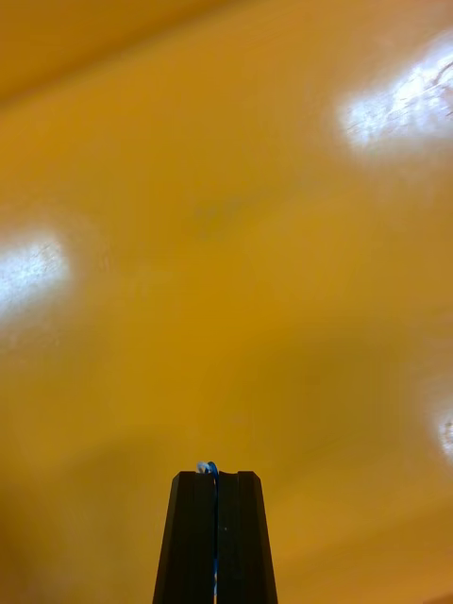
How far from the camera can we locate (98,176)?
5.34 inches

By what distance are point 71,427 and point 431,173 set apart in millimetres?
174

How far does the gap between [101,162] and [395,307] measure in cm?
12.6

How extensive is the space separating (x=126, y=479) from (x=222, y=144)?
14.1 cm

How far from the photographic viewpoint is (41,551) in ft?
0.540

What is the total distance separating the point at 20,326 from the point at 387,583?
20.1 centimetres

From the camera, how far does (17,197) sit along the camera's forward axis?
137 mm

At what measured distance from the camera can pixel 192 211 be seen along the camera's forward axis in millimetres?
139

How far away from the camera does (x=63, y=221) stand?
0.139 m

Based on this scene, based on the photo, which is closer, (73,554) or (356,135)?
(356,135)

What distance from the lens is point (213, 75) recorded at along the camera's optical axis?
13.1 cm

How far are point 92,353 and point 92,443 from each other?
3.9 centimetres

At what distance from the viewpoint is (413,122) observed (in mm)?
135

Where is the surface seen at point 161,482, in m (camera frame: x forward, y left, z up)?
(0.159, 0.024, -0.078)

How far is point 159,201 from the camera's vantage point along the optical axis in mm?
138

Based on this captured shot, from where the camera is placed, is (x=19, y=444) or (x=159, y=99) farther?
(x=19, y=444)

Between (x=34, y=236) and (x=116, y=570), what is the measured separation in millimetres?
151

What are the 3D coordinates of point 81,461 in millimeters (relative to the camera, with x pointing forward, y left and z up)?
(156, 58, -68)

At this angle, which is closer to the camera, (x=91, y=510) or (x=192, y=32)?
(x=192, y=32)

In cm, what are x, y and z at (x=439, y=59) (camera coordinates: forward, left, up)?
(13.2, -7.9, 8.6)

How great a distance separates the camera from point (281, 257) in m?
0.143
